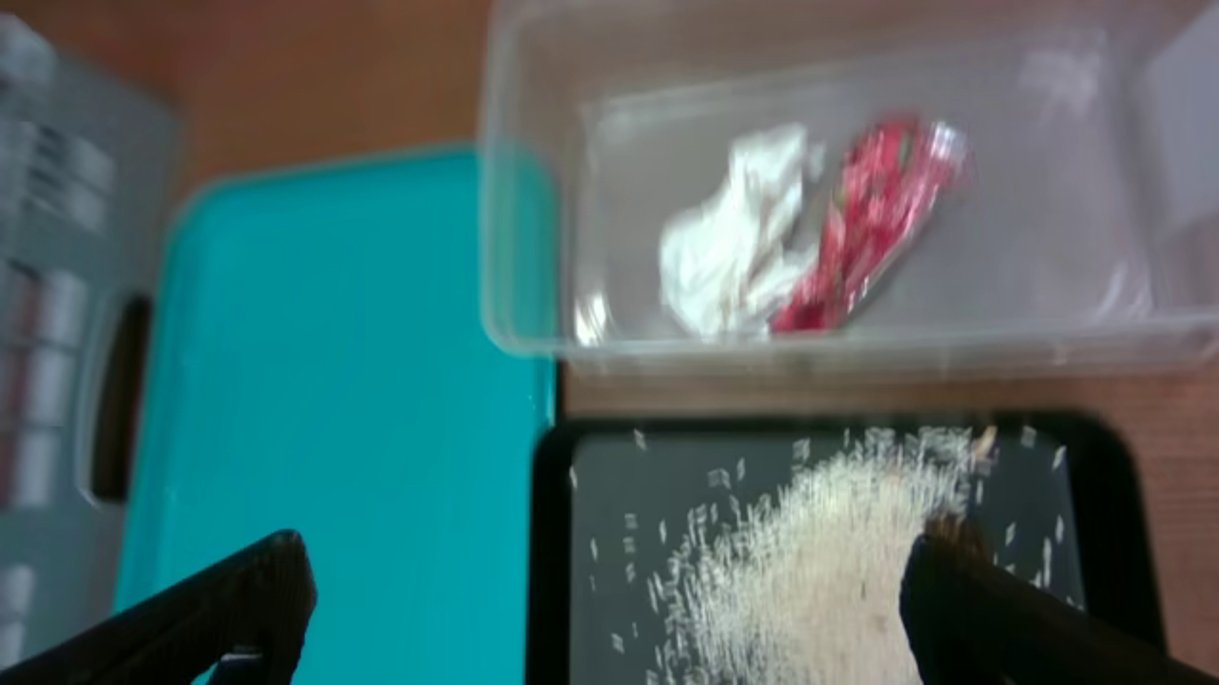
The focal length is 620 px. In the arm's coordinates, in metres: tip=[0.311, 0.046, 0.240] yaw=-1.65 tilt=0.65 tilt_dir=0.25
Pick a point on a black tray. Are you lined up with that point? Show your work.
Black tray: at (650, 484)
Spot straight below the gripper: (718, 488)
Error right in the image ≈ -0.037 m
Error up in the image ≈ 0.002 m
Image right, in the arm's axes = (cos(yaw), sin(yaw)) = (cos(-1.65), sin(-1.65)) = (-0.079, -0.997)
Image up, in the arm's axes = (-sin(yaw), cos(yaw)) = (0.997, -0.079)
Move = error right * image right + error up * image up = -0.037 * (-0.079, -0.997) + 0.002 * (0.997, -0.079) = (0.005, 0.037) m
Target = tip + move = (0.311, 0.046) + (0.005, 0.037) = (0.316, 0.083) m
Length of the move = sqrt(0.005^2 + 0.037^2) = 0.037 m
Lined up (within 0.02 m)? 0.037 >= 0.02, so no
